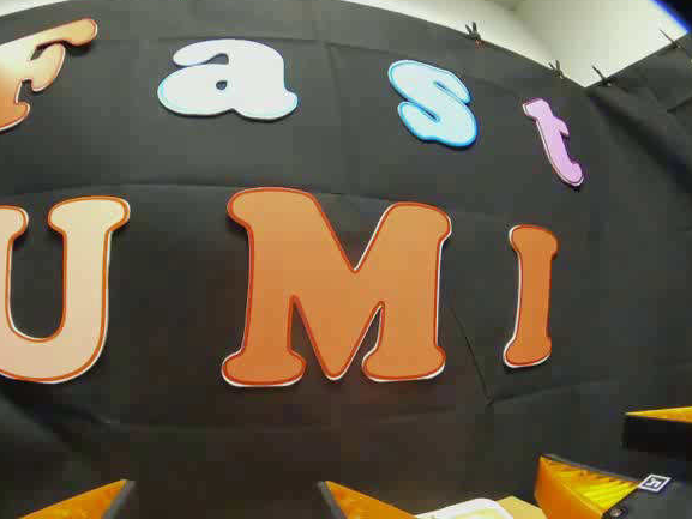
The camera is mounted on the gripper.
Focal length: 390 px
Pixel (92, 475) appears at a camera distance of 15.7in.
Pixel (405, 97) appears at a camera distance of 23.9in.
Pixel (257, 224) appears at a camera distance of 19.3in.
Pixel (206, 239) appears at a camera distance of 18.6in.
